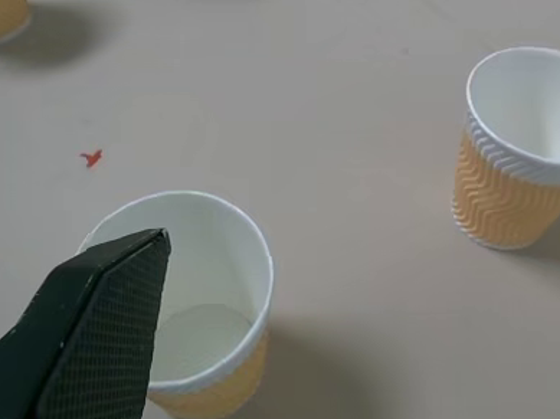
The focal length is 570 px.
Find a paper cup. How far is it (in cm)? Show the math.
Position in the image: (549, 118)
Opposite edges: (532, 243), (557, 51)
Span in the image = sqrt((557 - 532)^2 + (243 - 51)^2) = 194 px
Physical span ≈ 9.7 cm
Depth = focal length * physical span / span in the image = 570 * 9.7 / 194 = 28.5 cm
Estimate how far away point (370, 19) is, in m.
0.409
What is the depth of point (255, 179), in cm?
32.6
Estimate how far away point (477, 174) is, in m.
0.269
